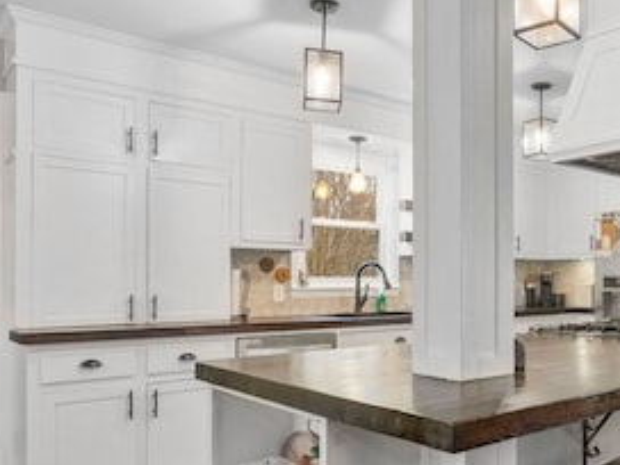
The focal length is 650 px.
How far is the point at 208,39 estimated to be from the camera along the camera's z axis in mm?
3839

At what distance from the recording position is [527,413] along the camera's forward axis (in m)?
1.12

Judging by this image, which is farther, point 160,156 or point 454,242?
point 160,156

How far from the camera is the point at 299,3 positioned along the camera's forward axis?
328 centimetres

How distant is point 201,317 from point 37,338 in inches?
35.1

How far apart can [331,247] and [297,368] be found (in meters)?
3.02

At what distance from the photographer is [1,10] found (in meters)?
3.72

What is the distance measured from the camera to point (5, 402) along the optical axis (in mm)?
3730

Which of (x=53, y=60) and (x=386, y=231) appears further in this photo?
(x=386, y=231)

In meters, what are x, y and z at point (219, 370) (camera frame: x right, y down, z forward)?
(-0.21, 0.35, 1.74)

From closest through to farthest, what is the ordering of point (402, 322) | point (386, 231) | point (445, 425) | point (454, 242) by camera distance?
1. point (445, 425)
2. point (454, 242)
3. point (402, 322)
4. point (386, 231)

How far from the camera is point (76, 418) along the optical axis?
339 cm

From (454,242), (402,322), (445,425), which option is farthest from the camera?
(402,322)

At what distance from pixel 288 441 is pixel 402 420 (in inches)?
35.5

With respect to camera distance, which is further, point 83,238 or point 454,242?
point 83,238

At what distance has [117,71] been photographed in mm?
3832

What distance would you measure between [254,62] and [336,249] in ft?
4.50

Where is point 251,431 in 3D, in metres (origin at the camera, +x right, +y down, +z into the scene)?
(-0.15, 0.58, 1.93)

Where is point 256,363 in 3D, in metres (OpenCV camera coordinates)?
(-0.13, 0.36, 1.84)

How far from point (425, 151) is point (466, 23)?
0.31 m

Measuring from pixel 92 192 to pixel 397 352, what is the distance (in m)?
2.21

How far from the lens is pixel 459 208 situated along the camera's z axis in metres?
1.47

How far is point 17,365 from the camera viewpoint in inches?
142
